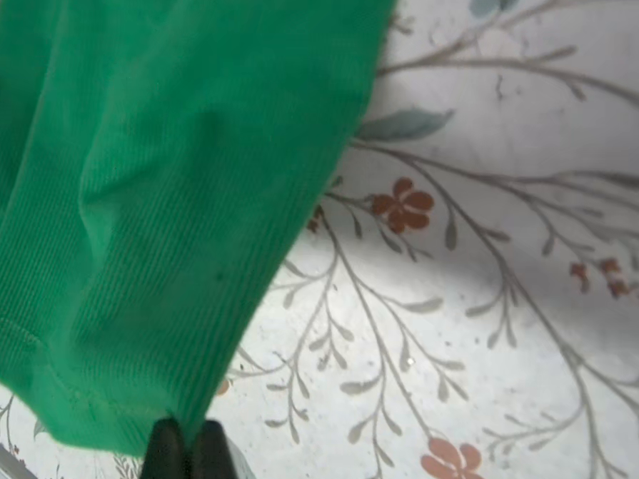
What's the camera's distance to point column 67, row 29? 0.144m
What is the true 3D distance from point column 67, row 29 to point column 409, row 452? 0.170m
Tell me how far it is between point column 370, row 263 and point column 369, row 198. 0.019m
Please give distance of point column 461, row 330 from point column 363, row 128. 0.060m
